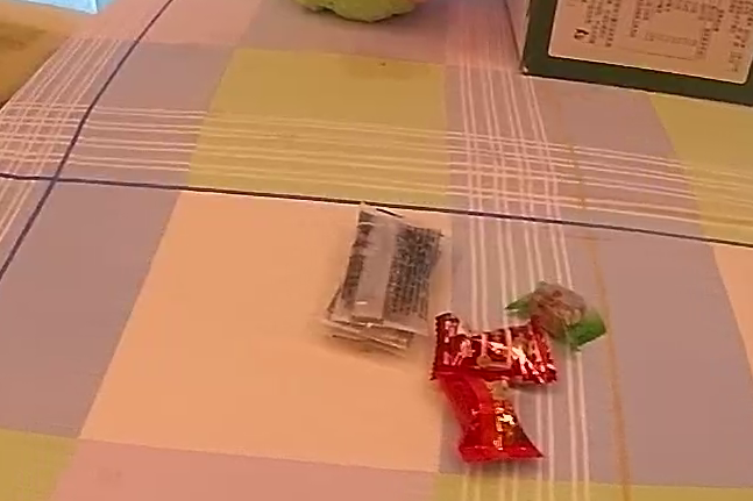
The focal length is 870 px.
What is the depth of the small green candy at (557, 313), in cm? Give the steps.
Real size: about 4.0 cm
Opposite edges: (526, 293), (596, 338)
Apparent size = sqrt((596 - 526)^2 + (338 - 293)^2) = 83 px
Depth = focal length * real size / apparent size = 870 * 4.0 / 83 = 41.9 cm
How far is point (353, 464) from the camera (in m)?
0.335
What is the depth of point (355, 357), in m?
0.376
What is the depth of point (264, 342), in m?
0.373
